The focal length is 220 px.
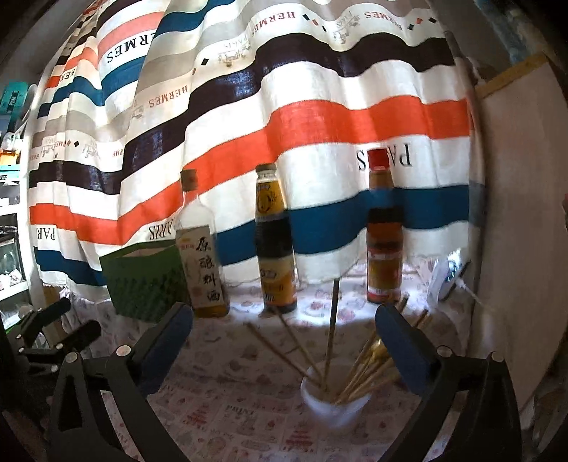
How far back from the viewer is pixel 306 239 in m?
0.294

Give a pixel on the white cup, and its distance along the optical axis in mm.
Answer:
(333, 402), 196 mm

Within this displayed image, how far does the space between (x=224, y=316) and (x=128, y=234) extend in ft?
0.974

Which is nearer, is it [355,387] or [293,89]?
[355,387]

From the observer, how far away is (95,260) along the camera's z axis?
0.393 metres

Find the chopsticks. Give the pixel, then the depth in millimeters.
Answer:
(332, 324), 294 millimeters

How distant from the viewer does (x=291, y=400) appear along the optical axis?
302mm

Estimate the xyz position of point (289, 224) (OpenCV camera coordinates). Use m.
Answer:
(0.008, -0.010, 0.341)

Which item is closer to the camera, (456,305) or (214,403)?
(456,305)

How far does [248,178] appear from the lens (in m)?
0.354

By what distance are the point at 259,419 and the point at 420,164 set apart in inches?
18.38

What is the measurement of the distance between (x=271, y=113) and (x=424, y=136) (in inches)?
8.92

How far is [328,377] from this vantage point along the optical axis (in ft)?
0.885

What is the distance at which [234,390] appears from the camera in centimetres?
33.1

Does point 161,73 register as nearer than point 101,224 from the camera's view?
Yes

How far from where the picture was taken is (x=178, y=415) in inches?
9.75

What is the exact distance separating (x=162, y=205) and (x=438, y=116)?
0.548m

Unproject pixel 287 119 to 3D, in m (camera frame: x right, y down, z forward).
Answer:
(0.004, -0.149, 0.266)

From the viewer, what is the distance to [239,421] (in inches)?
9.92
